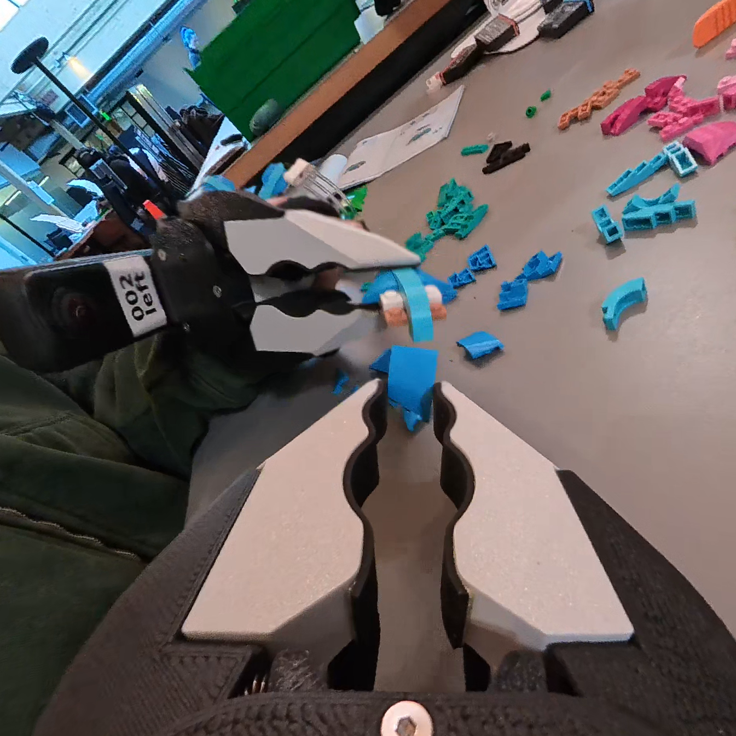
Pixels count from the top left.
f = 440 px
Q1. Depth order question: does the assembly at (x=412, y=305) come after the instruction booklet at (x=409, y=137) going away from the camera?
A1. No.

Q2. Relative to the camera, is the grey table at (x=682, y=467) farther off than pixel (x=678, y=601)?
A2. Yes.

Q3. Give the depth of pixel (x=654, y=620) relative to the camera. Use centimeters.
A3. 5.7

